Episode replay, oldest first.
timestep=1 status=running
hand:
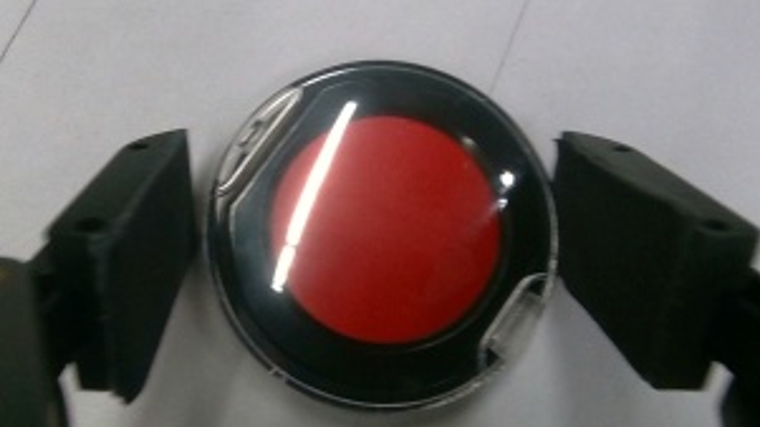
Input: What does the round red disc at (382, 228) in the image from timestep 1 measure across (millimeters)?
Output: 41 mm
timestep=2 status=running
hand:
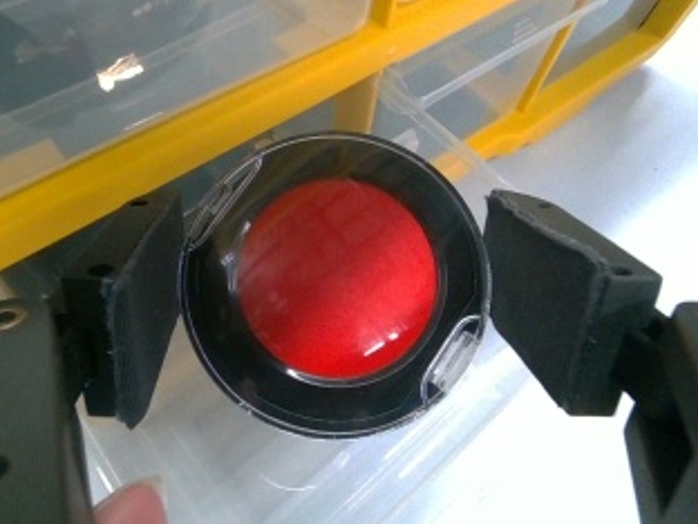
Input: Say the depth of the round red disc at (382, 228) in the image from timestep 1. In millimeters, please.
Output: 99 mm
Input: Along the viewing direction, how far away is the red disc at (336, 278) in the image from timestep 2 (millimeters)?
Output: 91 mm
